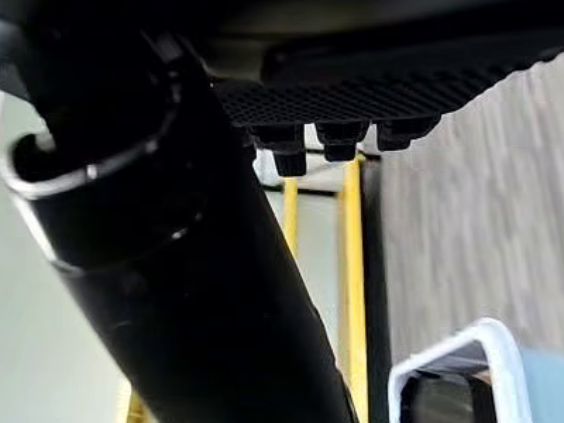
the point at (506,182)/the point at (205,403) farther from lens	the point at (506,182)
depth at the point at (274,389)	6.2 cm
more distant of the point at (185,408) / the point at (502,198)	the point at (502,198)
